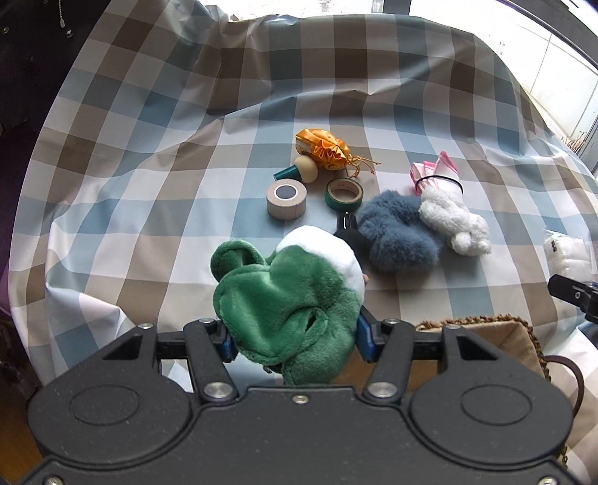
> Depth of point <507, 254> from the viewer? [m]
0.311 m
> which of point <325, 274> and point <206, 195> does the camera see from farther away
Point <206, 195>
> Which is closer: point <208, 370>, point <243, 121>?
Point <208, 370>
